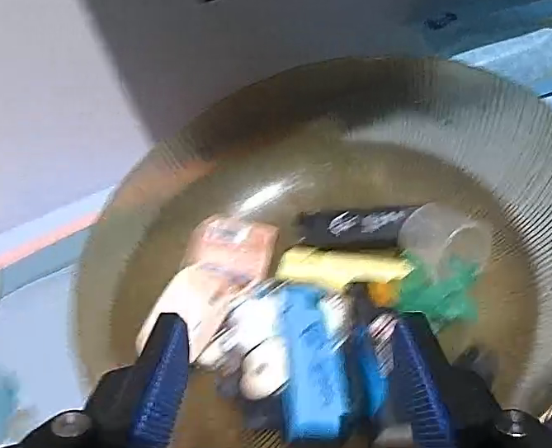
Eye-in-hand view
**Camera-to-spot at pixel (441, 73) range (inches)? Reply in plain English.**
The spot at pixel (441, 73) lies at roughly 12.0 inches from the camera.

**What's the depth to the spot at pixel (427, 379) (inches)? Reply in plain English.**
The distance from the camera to the spot at pixel (427, 379) is 3.6 inches.

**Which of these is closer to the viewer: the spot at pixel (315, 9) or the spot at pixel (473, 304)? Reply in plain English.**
Measured from the camera, the closer of the spot at pixel (315, 9) and the spot at pixel (473, 304) is the spot at pixel (473, 304).

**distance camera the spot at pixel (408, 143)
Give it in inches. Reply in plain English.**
In camera coordinates, the spot at pixel (408, 143) has a depth of 13.2 inches.

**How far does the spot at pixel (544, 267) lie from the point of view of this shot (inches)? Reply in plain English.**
From where the picture was taken, the spot at pixel (544, 267) is about 9.5 inches away.

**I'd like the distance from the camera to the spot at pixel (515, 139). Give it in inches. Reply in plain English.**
From where the picture was taken, the spot at pixel (515, 139) is about 10.8 inches away.

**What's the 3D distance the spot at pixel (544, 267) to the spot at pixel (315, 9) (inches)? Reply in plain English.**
The segment joining the spot at pixel (544, 267) and the spot at pixel (315, 9) has a length of 10.2 inches.

